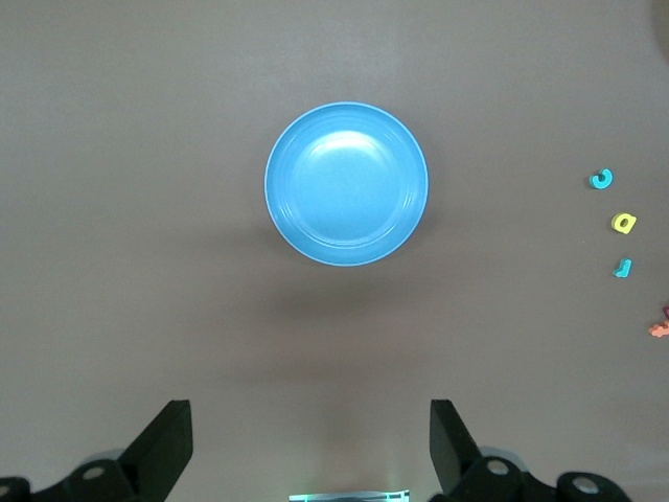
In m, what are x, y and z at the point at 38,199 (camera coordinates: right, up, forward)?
(-0.380, 0.071, 0.509)

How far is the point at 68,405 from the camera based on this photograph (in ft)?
1.95

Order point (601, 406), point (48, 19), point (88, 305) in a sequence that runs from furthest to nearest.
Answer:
point (601, 406)
point (88, 305)
point (48, 19)

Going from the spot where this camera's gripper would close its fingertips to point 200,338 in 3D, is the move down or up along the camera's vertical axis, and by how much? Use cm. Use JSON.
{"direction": "down", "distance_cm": 5.4}

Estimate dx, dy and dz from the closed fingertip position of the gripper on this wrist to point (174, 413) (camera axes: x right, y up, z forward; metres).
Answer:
(-0.045, 0.009, -0.028)

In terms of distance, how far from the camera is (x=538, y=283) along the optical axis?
1.814ft

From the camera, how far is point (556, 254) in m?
0.54

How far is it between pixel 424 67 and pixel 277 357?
16.69 inches

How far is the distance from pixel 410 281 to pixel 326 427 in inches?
10.20

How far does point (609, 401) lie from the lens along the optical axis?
60.6 centimetres

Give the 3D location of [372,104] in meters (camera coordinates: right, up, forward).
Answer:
(0.042, 0.182, 0.486)

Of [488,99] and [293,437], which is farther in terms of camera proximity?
[293,437]

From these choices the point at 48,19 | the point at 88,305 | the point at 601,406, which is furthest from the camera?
the point at 601,406

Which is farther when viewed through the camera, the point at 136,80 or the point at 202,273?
the point at 202,273

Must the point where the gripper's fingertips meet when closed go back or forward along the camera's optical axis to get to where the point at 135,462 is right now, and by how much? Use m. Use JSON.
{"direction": "back", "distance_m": 0.051}

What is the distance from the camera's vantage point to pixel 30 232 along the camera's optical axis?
52.0 centimetres

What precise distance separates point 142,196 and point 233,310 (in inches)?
7.40

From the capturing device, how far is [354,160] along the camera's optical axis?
1.636 ft

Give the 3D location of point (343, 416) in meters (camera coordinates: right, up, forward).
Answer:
(0.008, -0.241, 0.605)

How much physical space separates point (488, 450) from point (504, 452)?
26 mm

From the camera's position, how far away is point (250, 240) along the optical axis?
0.53 metres

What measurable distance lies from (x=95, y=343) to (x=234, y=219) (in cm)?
27.3

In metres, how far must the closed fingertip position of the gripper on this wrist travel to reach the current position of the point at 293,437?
0.50

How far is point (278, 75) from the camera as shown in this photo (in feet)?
1.56

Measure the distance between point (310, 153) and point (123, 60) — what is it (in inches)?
9.50

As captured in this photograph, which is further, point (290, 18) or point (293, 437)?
point (293, 437)

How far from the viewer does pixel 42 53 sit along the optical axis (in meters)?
0.47
